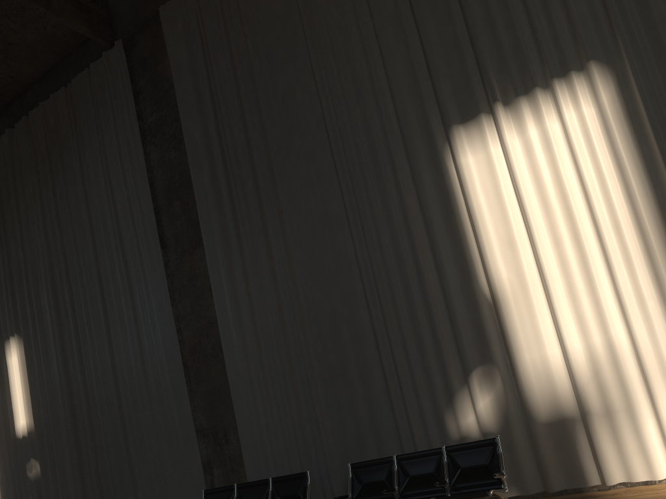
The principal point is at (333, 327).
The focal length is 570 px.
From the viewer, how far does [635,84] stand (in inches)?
230

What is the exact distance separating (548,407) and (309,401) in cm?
314

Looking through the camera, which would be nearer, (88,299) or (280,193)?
(280,193)

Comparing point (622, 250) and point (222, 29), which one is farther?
point (222, 29)

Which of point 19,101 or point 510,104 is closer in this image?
point 510,104

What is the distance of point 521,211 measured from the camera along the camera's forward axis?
21.3 feet

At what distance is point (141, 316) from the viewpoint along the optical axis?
31.6 ft

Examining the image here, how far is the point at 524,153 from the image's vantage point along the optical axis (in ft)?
21.3

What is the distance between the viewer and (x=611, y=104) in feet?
19.7

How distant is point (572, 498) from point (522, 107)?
14.3 ft

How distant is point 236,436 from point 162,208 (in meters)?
4.07

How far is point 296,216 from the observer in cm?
806

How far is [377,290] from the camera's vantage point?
7408 millimetres

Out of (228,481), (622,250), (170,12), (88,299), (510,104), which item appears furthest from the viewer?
(88,299)

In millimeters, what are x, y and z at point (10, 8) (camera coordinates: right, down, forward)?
(-5520, -5452, 9771)

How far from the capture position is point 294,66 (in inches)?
320

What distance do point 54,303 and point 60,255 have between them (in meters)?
0.94

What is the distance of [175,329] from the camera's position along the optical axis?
946cm

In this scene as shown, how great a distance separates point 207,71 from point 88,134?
2.98m

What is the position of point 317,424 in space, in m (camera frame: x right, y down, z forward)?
(-0.22, 1.34, 7.82)

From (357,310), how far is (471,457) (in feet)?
8.17

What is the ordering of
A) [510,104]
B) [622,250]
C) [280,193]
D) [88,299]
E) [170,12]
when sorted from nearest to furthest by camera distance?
[622,250], [510,104], [280,193], [170,12], [88,299]

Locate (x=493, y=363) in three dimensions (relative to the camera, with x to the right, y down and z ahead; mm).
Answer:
(1833, 421, 6536)
